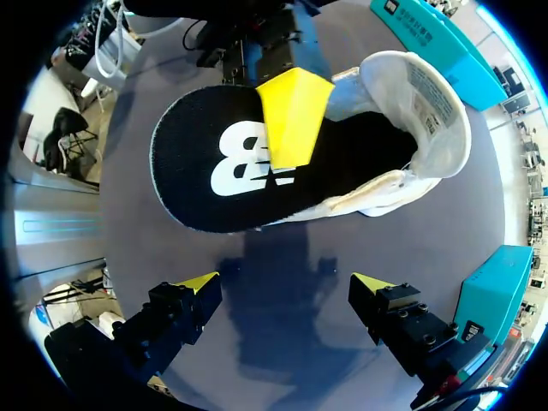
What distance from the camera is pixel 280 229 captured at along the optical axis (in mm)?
194

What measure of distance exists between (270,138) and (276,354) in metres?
0.26

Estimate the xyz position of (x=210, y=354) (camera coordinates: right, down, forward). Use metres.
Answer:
(-0.112, 0.211, 0.185)

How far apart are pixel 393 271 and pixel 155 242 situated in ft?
1.03

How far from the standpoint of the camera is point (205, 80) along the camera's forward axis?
0.640ft

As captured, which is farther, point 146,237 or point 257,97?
point 146,237

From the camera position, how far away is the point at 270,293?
0.19 meters

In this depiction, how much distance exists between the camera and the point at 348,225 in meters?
0.20

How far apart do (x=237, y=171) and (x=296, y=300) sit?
0.18 meters

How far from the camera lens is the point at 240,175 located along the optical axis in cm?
6.5

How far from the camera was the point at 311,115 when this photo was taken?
0.06 metres

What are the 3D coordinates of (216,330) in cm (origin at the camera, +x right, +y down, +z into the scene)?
(-9.3, 16.0, 18.7)

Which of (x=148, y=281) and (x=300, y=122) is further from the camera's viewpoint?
(x=148, y=281)

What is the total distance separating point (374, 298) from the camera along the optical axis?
0.233ft

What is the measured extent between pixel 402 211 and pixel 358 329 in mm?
171

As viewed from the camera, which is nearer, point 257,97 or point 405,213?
point 257,97

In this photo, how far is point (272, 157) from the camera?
0.07m

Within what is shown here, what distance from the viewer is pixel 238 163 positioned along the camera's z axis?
64 mm

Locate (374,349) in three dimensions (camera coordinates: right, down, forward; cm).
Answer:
(14.0, 22.0, 19.5)

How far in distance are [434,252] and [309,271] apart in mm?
203
